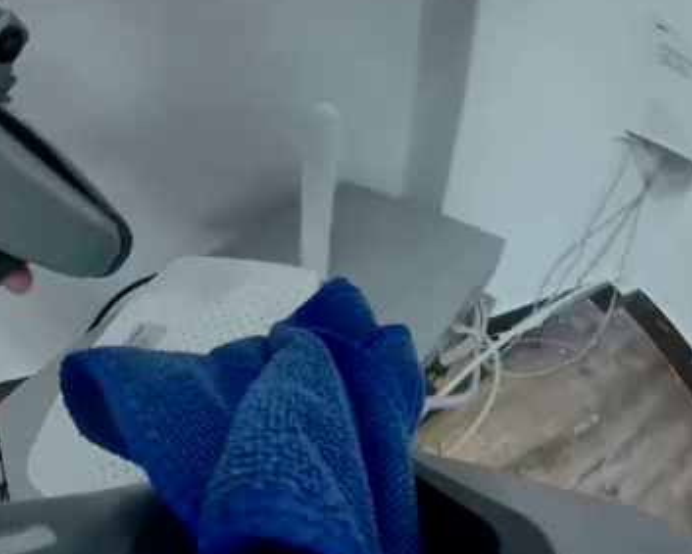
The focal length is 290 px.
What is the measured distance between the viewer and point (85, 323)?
423mm

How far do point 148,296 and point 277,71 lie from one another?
30.2 cm

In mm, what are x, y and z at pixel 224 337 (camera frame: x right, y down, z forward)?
(-64, 31, 146)

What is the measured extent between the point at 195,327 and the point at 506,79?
37.5 centimetres

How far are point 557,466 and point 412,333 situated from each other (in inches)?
20.87

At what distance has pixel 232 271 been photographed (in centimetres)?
18.8

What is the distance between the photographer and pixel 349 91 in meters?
0.357

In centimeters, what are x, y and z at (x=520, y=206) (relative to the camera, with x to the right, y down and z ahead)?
(26.2, -11.2, 41.0)

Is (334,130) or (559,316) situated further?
(559,316)

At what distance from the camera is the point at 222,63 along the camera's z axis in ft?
0.969

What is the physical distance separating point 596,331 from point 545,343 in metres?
0.194

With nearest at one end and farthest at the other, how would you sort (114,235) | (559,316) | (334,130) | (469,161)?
(114,235) → (334,130) → (469,161) → (559,316)

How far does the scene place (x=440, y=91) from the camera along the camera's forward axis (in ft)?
1.044

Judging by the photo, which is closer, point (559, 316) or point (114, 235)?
point (114, 235)

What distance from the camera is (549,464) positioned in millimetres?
426

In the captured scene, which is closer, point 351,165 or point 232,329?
point 232,329

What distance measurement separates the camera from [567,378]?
55.6 centimetres

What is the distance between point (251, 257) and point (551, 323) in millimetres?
754

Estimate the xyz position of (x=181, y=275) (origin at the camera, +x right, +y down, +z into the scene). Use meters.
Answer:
(-0.109, -0.003, 0.183)

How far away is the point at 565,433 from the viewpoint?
1.530ft

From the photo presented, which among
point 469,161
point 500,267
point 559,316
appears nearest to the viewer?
point 469,161

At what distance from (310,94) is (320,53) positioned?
0.051 m

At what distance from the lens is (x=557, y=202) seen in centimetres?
43.2
